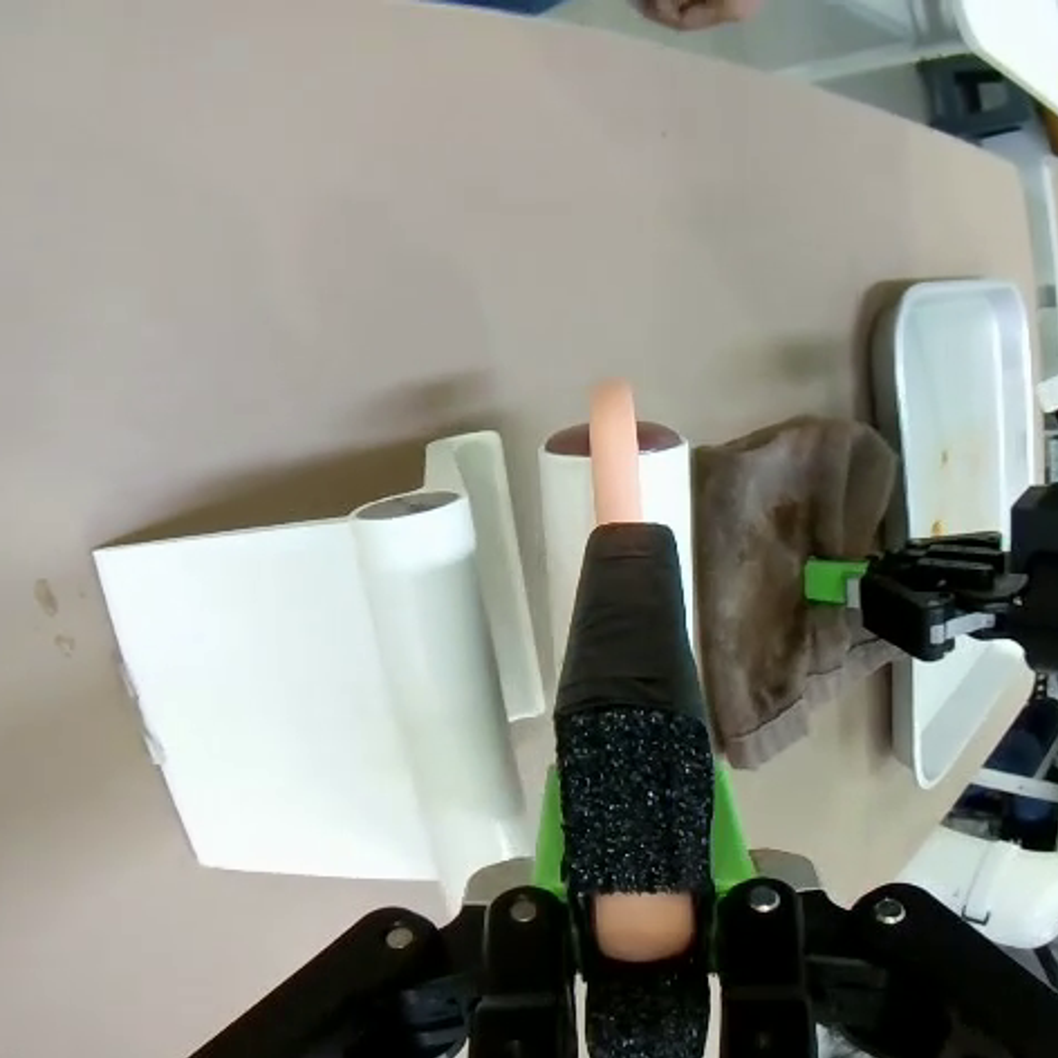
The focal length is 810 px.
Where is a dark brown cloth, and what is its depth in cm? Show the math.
Position in the image: (799, 492)
Endpoints: (794, 420), (802, 734)
Apparent span = sqrt((802 - 794)^2 + (734 - 420)^2) = 314 px
Actual span ≈ 16.8 cm
Distance = focal length * actual span / apparent span = 810 * 16.8 / 314 = 43.3 cm
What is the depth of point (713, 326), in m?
0.36
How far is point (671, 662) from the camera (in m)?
0.11
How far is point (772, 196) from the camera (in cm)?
38.8
